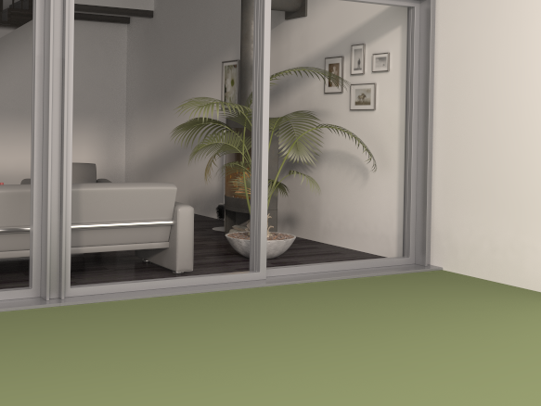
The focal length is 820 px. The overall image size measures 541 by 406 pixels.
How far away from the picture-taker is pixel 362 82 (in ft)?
25.1

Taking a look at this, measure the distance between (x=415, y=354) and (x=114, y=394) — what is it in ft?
5.25

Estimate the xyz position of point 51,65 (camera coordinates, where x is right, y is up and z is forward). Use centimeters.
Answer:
(-138, 87, 508)

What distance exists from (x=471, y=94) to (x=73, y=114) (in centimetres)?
722

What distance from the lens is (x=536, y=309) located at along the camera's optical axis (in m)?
5.49

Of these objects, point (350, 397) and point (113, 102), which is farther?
point (113, 102)

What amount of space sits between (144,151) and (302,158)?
444 centimetres

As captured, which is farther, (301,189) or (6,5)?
(6,5)

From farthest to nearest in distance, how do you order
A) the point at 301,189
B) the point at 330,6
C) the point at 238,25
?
1. the point at 238,25
2. the point at 301,189
3. the point at 330,6

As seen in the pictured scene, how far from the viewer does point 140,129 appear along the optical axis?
12080 millimetres

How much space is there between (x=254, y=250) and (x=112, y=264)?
130cm

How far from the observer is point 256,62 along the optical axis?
6.05 m

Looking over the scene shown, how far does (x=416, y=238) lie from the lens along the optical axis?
6.99m

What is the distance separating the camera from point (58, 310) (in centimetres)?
506

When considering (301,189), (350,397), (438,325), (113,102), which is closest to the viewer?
(350,397)

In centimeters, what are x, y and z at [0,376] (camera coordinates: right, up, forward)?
(-122, -79, 374)

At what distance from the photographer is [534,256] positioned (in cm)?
609

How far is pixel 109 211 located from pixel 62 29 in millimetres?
1461

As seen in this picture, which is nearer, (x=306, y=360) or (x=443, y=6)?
(x=306, y=360)

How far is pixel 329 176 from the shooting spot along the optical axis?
26.7ft

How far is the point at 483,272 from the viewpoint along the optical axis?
21.4 ft

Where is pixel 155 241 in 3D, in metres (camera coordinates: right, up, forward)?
(-0.88, -0.29, 6.31)

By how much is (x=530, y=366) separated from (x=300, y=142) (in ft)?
13.9
